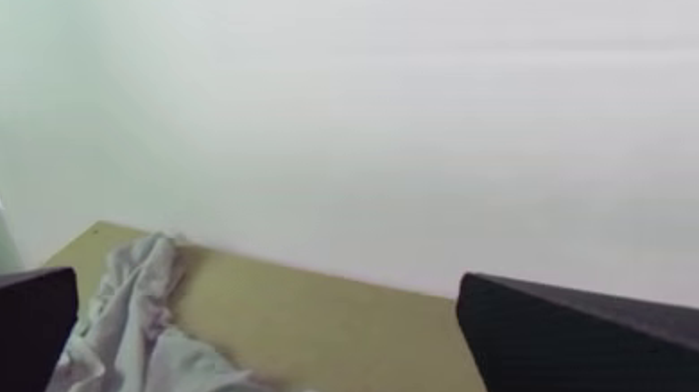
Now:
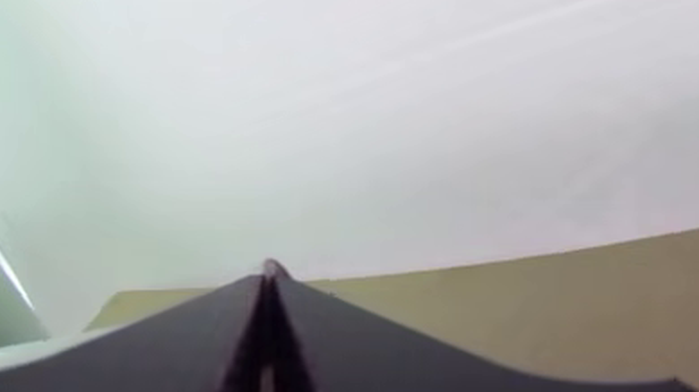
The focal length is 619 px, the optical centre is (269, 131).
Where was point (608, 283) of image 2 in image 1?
hidden
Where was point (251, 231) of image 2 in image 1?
[270, 206]
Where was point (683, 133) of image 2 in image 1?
out of view
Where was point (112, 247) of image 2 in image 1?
[106, 179]
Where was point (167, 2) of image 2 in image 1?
out of view
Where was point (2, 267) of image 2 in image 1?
out of view
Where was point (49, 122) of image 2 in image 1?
[65, 30]
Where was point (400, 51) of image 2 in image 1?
[508, 59]
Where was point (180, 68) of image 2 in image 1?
[234, 8]
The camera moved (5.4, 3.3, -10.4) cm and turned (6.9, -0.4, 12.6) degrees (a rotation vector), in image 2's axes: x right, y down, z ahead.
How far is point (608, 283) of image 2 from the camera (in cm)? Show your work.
Same point in image 1: hidden, so can't triangulate
Depth by eye ≈ 46.2 cm
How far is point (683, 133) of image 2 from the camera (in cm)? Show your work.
Same point in image 1: out of view, so can't triangulate
Depth by eye ≈ 44.3 cm
